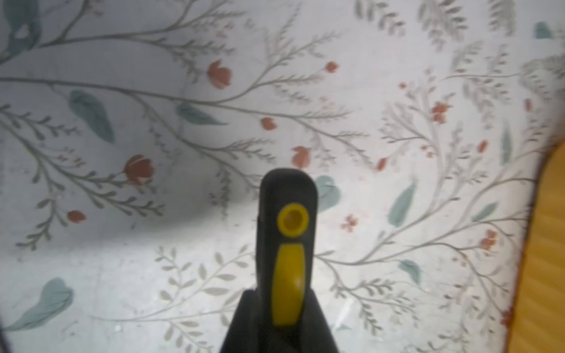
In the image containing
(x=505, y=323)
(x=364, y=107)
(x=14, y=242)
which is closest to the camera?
(x=14, y=242)

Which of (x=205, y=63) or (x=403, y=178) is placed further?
(x=403, y=178)

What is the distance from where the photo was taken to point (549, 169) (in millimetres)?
194

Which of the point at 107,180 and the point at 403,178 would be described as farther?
the point at 403,178

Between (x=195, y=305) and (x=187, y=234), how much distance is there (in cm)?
3.4

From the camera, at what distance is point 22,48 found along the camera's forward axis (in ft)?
0.28

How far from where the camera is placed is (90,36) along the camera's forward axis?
0.304 ft

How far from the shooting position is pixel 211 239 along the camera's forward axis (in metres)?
0.12

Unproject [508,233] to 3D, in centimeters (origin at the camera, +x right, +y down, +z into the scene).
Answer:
(17.0, 3.9, 20.1)

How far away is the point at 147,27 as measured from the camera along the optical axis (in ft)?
0.32

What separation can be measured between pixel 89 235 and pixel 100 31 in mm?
78

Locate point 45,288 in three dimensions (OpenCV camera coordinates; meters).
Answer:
(-0.097, 0.043, 0.104)

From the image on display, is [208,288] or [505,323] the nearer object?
[208,288]

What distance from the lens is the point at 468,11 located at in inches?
5.94

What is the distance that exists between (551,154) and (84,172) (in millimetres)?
305

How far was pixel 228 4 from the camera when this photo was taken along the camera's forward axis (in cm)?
10.7

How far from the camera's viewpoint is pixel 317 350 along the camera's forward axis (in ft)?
0.22

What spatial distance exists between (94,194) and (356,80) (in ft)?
0.44

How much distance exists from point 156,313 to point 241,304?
0.06 metres

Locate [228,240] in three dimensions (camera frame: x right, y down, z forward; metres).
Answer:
(-0.027, 0.029, 0.127)

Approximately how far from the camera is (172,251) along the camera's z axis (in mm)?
118

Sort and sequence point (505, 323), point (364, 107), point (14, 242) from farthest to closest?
point (505, 323), point (364, 107), point (14, 242)

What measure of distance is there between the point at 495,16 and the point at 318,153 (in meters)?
0.14
